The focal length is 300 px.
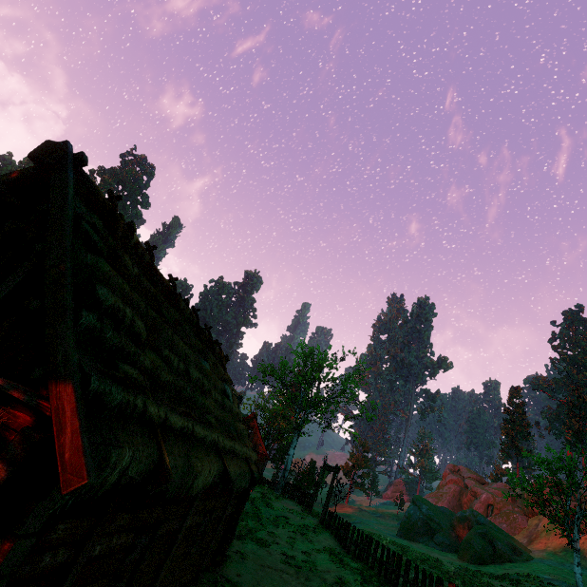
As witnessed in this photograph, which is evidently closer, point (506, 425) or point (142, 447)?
point (142, 447)

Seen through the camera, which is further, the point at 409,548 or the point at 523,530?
the point at 523,530

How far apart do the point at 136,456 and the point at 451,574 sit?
2542 centimetres

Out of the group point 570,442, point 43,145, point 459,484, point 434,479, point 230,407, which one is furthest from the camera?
point 434,479

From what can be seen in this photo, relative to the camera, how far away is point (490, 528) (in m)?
33.2

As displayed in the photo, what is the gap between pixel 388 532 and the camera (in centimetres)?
3742

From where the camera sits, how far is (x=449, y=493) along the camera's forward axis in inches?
1799

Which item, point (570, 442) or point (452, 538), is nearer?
point (452, 538)

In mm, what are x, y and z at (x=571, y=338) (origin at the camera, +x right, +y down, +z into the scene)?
(59719, 9879, 65383)

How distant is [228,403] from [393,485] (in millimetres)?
81839

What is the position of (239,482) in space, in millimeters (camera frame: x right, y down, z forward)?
(-1912, 6724, 10640)

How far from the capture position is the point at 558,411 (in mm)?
59169

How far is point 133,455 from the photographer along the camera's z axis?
4.45 m

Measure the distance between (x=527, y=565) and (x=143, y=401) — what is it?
41.0 meters

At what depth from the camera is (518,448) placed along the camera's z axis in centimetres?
4846

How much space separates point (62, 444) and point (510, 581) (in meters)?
36.1

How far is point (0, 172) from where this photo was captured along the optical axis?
225 feet

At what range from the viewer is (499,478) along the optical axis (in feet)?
188

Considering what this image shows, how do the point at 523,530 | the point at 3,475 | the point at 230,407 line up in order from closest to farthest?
the point at 3,475 < the point at 230,407 < the point at 523,530

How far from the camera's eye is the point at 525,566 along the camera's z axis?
91.4ft

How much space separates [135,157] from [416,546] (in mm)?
96206

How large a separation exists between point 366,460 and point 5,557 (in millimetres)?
61971

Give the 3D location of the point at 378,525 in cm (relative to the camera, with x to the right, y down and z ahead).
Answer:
(1166, 3212, 4144)
